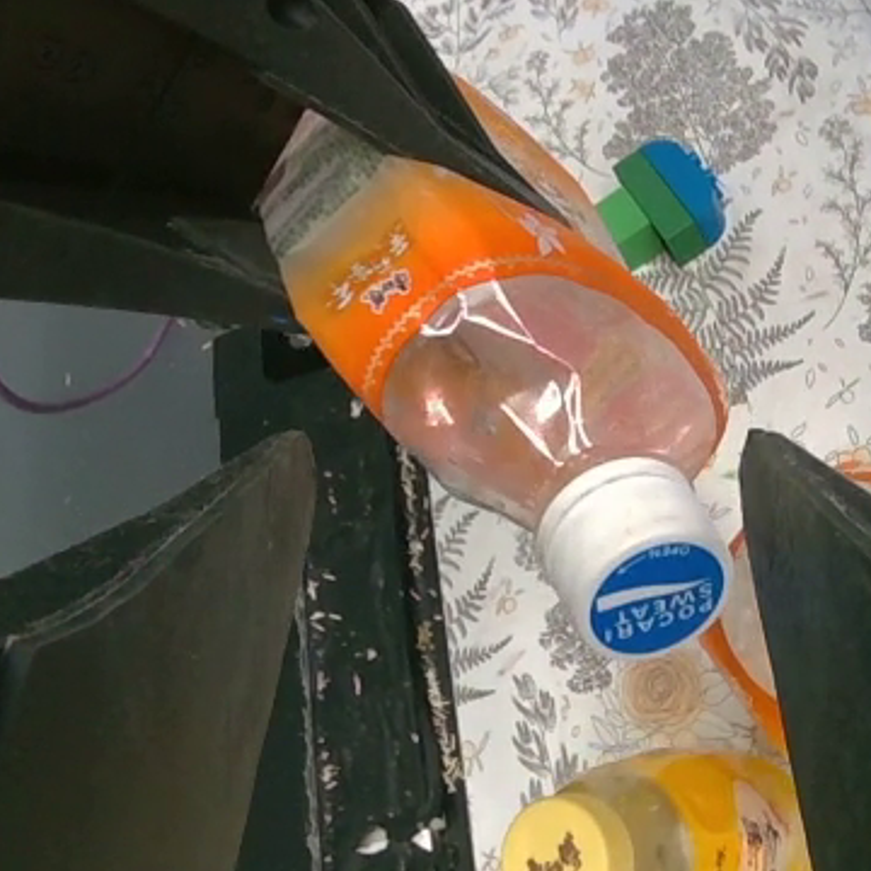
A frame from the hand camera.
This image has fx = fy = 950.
If you stood opposite the camera facing the lens, which side is the white cap at (627, 548) on, right or left? Left.
If a cord tied at the lens exactly reached the yellow bottle at (671, 826), would it be too short for the white cap at (627, 548)? No.
Would a depth camera at this viewpoint give the yellow bottle at (671, 826) a greater depth reading than the white cap at (627, 548)? Yes.
